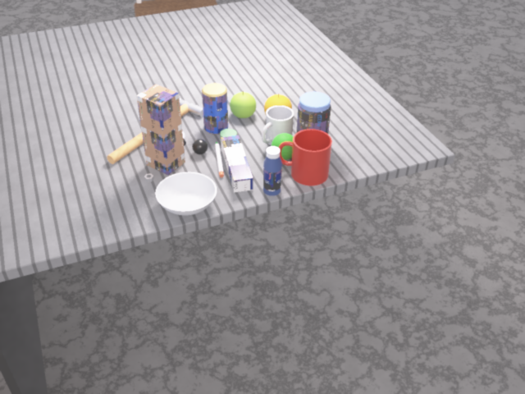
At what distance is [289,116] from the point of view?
1.52 m

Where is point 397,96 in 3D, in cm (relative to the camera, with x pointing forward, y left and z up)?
(330.7, -76.6, 57.0)

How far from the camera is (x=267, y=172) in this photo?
4.362 ft

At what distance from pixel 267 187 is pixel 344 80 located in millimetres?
594

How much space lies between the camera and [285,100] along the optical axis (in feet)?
5.14

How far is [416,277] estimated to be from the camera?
227.6 cm

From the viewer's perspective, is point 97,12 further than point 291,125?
Yes

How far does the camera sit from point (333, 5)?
427.6 centimetres

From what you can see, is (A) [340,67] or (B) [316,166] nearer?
(B) [316,166]

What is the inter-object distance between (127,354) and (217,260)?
522 millimetres

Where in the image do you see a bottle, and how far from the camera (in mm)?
[272,171], 1324 mm

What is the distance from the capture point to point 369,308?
7.075 ft

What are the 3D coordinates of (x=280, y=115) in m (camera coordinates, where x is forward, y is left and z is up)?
(1.534, -0.049, 0.215)

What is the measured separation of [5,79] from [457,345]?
1.73 meters

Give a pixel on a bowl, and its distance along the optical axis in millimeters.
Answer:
[186, 193], 1367 millimeters

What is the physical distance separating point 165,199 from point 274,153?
27.2 cm

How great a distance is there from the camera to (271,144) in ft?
4.99

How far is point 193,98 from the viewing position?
5.565 feet

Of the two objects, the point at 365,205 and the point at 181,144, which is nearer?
the point at 181,144
